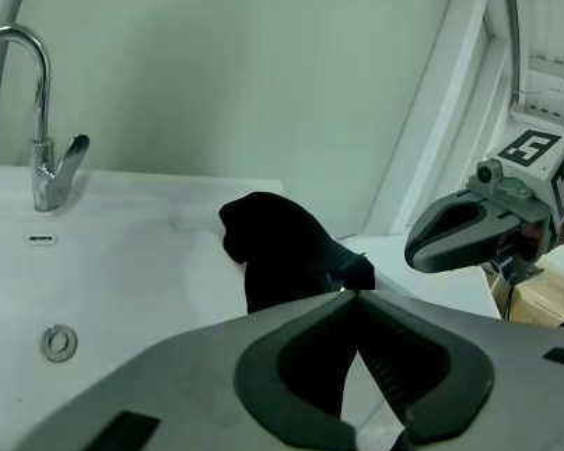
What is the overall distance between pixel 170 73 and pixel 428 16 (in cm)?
122.0

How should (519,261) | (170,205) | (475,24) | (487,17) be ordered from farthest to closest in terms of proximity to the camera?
(487,17) > (475,24) > (170,205) > (519,261)

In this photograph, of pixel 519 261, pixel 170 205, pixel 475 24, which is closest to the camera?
pixel 519 261

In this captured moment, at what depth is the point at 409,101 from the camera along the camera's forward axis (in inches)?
34.04

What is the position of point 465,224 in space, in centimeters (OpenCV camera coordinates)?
(16.1, 0.6, 14.3)

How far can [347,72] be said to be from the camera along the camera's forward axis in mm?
619

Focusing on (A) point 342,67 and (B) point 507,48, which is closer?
(A) point 342,67

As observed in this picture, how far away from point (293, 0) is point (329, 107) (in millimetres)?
374

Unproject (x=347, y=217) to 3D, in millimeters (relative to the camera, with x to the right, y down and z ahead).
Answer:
(353, -36, 1116)

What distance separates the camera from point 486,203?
14.3 centimetres

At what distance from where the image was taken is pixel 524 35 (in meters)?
0.592

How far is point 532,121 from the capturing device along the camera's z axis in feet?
4.814

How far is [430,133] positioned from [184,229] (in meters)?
1.136

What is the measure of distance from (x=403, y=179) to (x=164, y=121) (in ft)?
3.605

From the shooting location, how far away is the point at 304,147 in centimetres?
72.8

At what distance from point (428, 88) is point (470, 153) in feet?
3.449

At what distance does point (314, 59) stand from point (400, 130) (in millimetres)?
705

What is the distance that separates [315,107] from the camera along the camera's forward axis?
2.142 ft

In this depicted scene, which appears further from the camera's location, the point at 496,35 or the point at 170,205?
the point at 496,35

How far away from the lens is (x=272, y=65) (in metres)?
0.511

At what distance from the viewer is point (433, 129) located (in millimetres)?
825

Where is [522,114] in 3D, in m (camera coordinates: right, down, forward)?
(3.567, -1.613, 1.547)

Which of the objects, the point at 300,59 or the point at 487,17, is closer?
the point at 300,59
